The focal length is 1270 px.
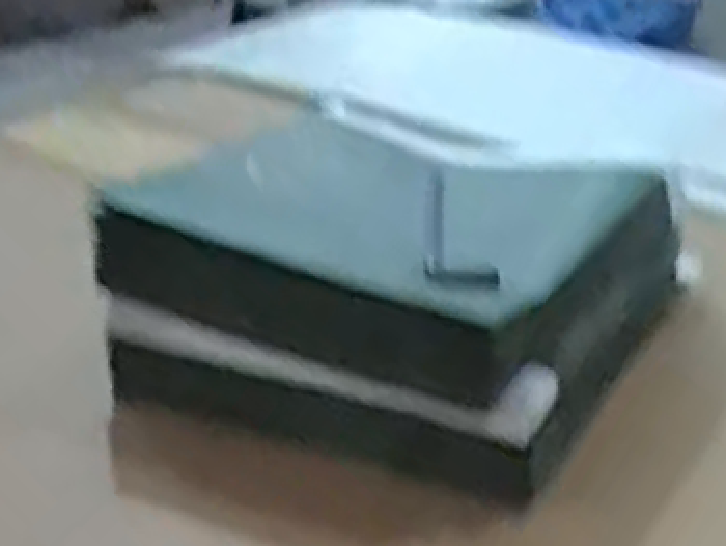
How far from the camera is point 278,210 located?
934 millimetres

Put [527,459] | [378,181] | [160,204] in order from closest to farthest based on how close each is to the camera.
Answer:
[527,459] < [160,204] < [378,181]

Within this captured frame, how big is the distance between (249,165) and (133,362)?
0.185 metres

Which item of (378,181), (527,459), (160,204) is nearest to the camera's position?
(527,459)

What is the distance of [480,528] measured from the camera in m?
0.769

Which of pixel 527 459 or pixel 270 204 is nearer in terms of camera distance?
pixel 527 459

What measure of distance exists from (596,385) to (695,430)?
7.3 centimetres

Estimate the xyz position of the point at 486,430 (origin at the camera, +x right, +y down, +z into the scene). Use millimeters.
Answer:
(76, 97, 790)

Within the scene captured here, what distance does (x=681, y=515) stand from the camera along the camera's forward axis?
776 millimetres

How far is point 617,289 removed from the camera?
2.988 feet

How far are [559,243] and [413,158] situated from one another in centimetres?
15.3

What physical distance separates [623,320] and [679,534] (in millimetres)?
198

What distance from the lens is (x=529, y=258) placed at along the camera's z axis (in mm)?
920

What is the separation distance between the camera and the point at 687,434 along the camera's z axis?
2.793 ft

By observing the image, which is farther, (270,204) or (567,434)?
(270,204)

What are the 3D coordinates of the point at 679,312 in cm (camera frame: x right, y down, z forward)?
(25.3, 3.1, 101.6)

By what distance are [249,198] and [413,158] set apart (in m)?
0.149

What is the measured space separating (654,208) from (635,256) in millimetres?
49

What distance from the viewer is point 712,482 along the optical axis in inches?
31.60

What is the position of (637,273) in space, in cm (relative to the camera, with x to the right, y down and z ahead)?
(20.2, 0.0, 93.4)

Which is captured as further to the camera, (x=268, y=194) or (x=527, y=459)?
(x=268, y=194)

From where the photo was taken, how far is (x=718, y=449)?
83.3 cm

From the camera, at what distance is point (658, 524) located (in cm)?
76.9
